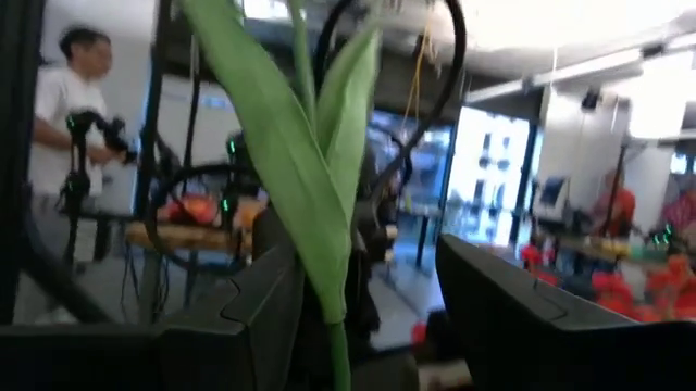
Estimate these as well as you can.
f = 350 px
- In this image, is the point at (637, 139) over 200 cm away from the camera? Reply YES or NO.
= YES
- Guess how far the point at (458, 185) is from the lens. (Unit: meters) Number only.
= 4.831
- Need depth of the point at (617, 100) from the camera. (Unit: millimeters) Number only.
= 4001
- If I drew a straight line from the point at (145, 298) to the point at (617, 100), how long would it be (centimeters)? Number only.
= 491.8
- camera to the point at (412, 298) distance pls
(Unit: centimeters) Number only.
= 348.9
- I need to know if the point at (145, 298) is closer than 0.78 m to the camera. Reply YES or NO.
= NO
